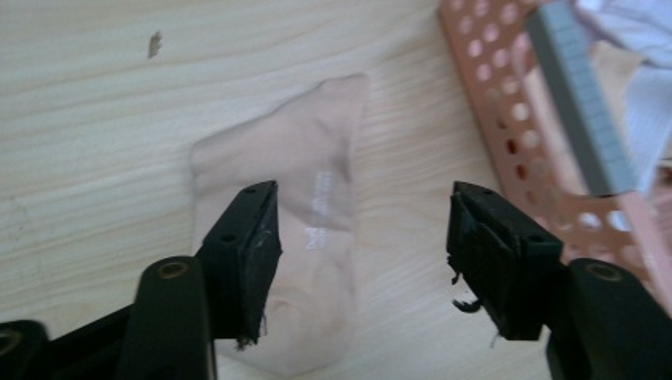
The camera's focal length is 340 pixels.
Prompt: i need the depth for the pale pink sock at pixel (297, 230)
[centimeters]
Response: around 18.5 cm

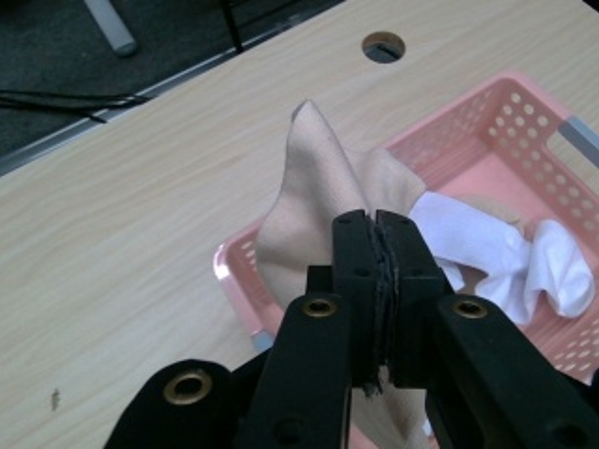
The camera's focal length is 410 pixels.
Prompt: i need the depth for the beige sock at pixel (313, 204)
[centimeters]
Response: around 15.3 cm

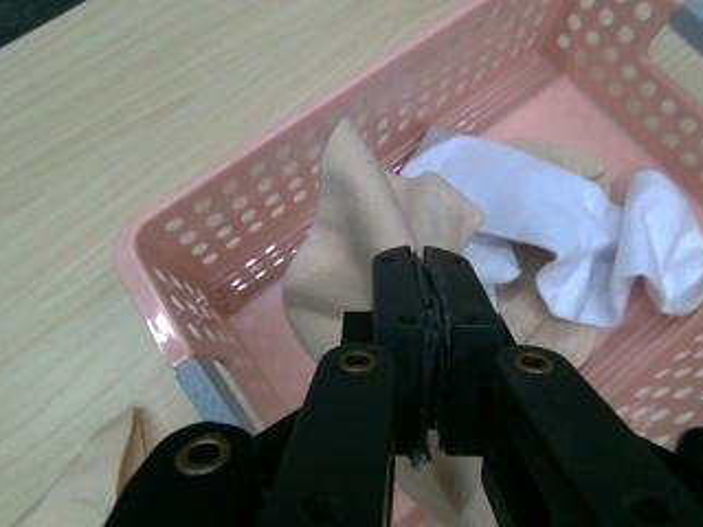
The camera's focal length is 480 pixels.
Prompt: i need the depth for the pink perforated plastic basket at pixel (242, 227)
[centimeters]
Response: around 25.5 cm

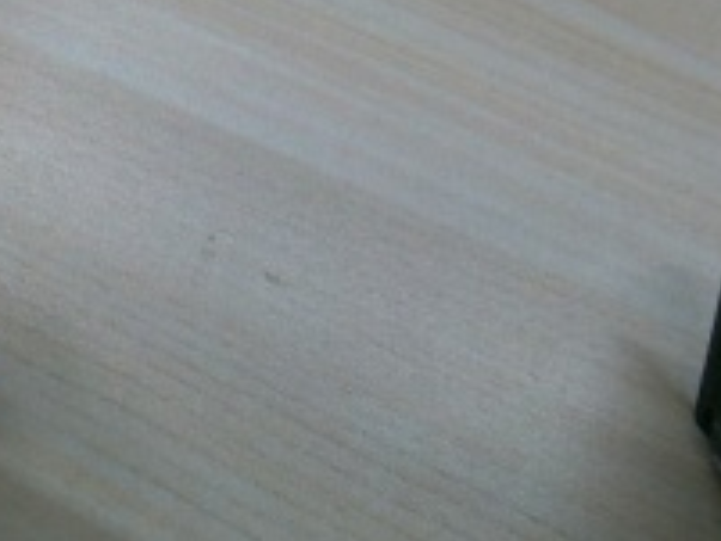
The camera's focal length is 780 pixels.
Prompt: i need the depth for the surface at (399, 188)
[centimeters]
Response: around 14.1 cm

